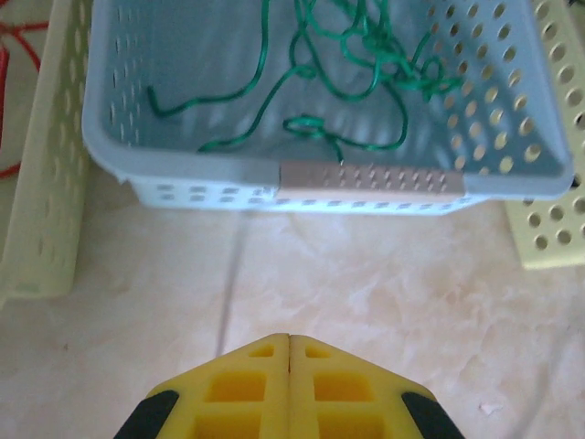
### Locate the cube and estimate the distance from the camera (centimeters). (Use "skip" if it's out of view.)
skip

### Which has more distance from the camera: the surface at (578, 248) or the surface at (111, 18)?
surface at (578, 248)

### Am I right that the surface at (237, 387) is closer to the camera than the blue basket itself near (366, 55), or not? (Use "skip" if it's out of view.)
Yes.

